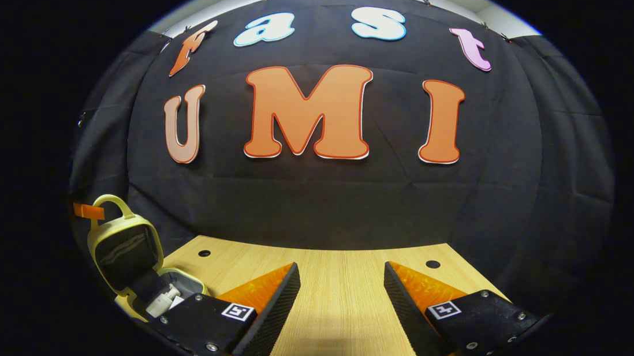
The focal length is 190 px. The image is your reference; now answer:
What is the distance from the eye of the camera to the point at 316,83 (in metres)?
0.430

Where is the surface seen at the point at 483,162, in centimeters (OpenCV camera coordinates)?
(55.9, -7.1, 42.9)

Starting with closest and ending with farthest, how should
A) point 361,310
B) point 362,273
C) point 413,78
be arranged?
1. point 361,310
2. point 413,78
3. point 362,273

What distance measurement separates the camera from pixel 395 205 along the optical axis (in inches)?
20.41

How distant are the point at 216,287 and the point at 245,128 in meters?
0.516

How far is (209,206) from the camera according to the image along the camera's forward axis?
58.4cm

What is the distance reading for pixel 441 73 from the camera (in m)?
0.372

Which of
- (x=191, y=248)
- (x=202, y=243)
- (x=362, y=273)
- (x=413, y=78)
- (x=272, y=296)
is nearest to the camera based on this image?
(x=272, y=296)

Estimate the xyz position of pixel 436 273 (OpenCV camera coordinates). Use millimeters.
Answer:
(368, 340, 410)

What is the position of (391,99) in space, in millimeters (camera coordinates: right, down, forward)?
(192, -243, 421)

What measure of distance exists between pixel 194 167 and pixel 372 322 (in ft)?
2.407

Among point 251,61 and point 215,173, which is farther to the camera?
point 215,173

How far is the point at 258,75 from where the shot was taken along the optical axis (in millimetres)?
434

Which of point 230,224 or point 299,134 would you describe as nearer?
point 299,134

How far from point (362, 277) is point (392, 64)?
706 millimetres

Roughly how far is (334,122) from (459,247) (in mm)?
747

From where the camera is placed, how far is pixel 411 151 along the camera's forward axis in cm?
45.8

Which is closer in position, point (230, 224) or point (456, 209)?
point (456, 209)

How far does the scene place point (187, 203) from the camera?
1.944 feet

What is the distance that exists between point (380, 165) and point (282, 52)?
48.0 centimetres

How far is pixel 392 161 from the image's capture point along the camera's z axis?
0.473 meters

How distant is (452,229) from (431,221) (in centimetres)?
12.7

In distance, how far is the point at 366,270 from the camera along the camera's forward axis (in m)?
0.483
